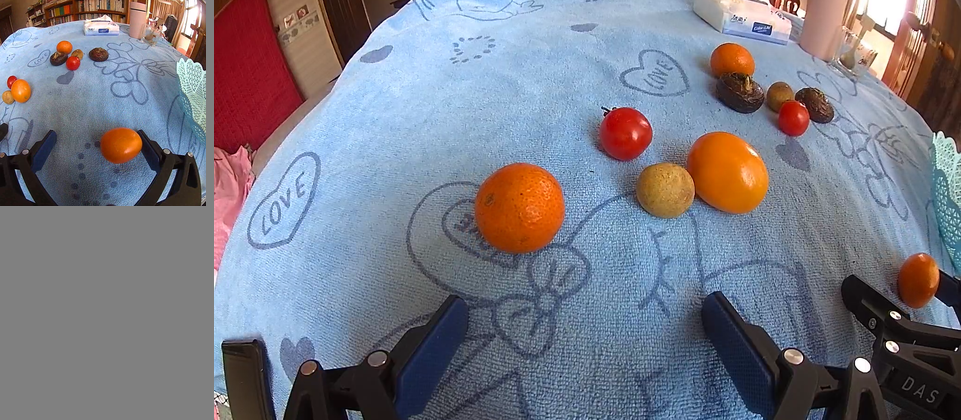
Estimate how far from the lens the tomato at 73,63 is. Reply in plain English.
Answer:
Approximately 15.9 cm.
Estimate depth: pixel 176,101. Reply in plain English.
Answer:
About 14.5 cm from the camera.
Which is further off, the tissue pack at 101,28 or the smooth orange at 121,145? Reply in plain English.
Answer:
The tissue pack, by depth.
